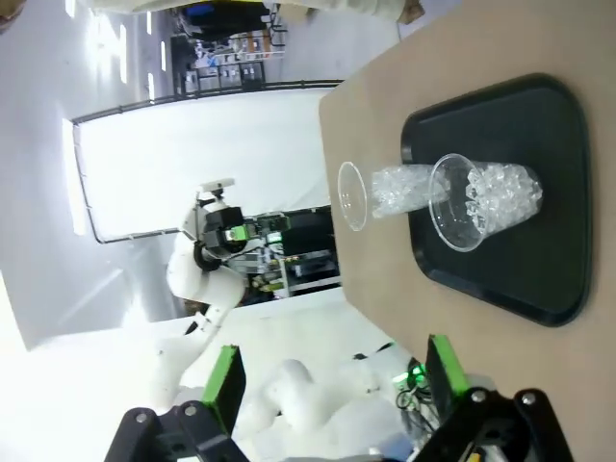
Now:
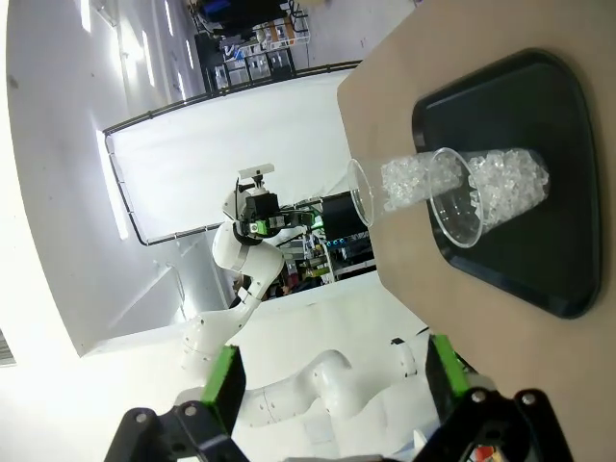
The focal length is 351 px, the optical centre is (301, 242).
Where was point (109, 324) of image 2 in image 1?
[58, 321]
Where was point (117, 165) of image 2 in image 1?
[81, 157]
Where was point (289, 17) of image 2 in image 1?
[268, 30]
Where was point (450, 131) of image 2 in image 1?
[441, 147]
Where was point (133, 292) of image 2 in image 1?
[83, 290]
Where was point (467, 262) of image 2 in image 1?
[447, 275]
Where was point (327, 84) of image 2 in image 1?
[302, 98]
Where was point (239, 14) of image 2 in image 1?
[220, 21]
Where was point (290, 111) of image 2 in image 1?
[260, 121]
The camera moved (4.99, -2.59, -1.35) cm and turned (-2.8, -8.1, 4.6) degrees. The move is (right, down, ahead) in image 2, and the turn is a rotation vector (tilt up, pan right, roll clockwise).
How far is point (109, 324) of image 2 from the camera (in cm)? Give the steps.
In image 1: (58, 321)
Lens distortion: too large to triangulate
Depth ≈ 237.7 cm
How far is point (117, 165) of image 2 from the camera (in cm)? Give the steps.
In image 1: (81, 157)
Lens distortion: too large to triangulate
Depth ≈ 244.0 cm
